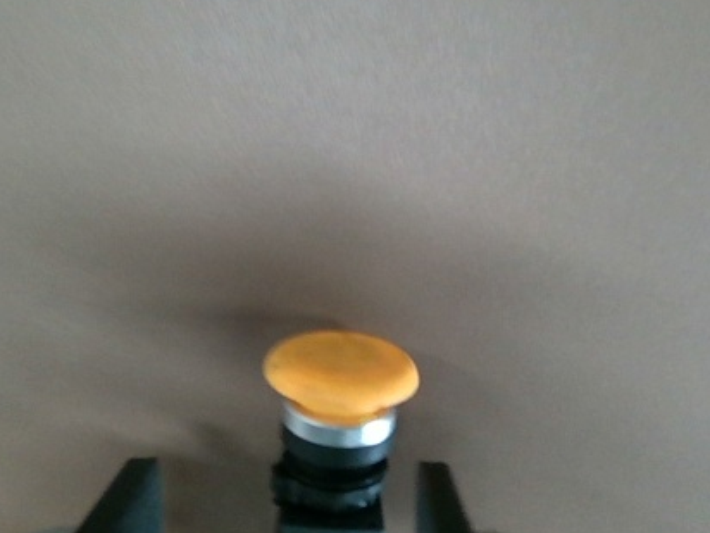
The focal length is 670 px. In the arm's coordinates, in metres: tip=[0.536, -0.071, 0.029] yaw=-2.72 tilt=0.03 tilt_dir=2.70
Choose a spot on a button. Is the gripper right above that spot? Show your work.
Button: at (335, 489)
Where the gripper would land: (292, 481)
Offset right in the image ≈ 0.012 m
Offset up in the image ≈ -0.001 m
Image right, in the arm's axes = (cos(yaw), sin(yaw)) = (cos(-2.72), sin(-2.72)) = (-0.912, -0.409)
Image up, in the arm's axes = (-sin(yaw), cos(yaw)) = (0.409, -0.912)
Move = offset right * image right + offset up * image up = 0.012 * (-0.912, -0.409) + (-0.001) * (0.409, -0.912) = (-0.011, -0.004) m
New position = tip + move = (0.536, -0.071) + (-0.011, -0.004) = (0.525, -0.075) m
Distance to move = sqrt((-0.011)^2 + (-0.004)^2) = 0.012 m
Lined up (within 0.02 m)? 0.012 < 0.02, so yes
